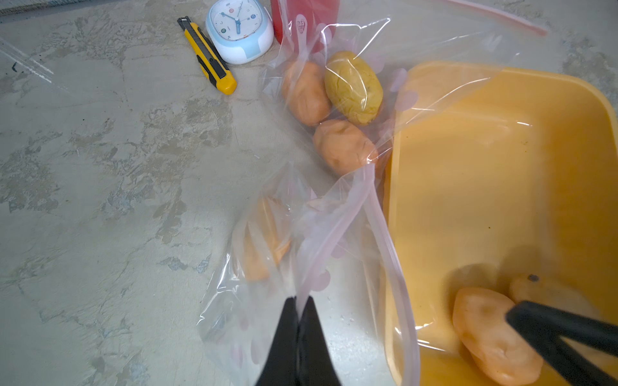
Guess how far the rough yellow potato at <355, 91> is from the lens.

25.0 cm

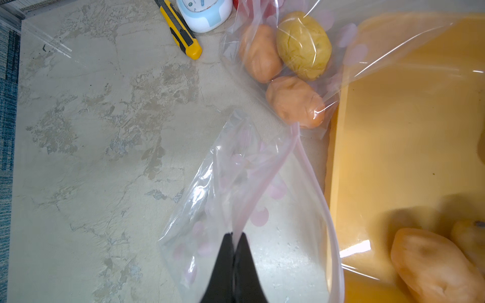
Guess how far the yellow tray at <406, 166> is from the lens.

25.1 cm

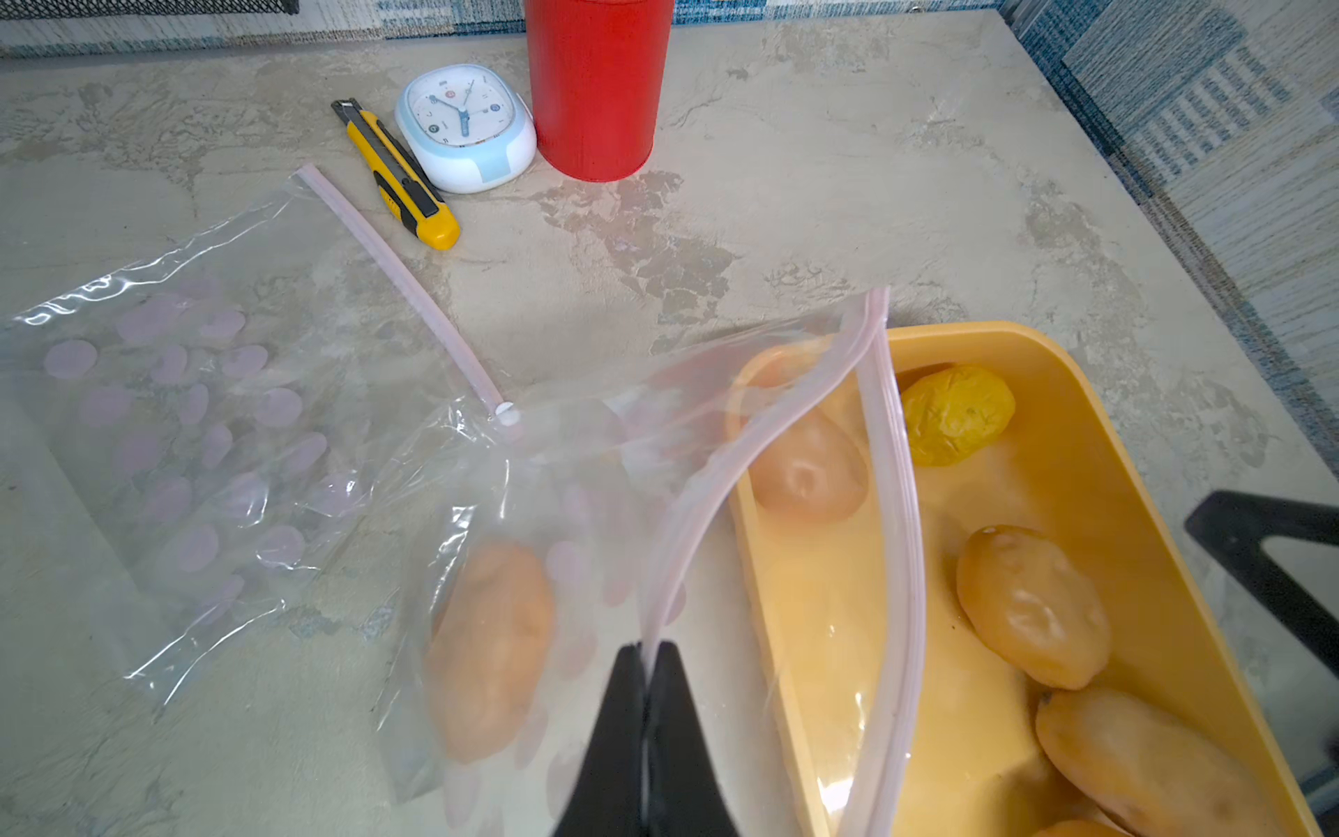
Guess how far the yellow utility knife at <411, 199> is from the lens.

35.5 cm

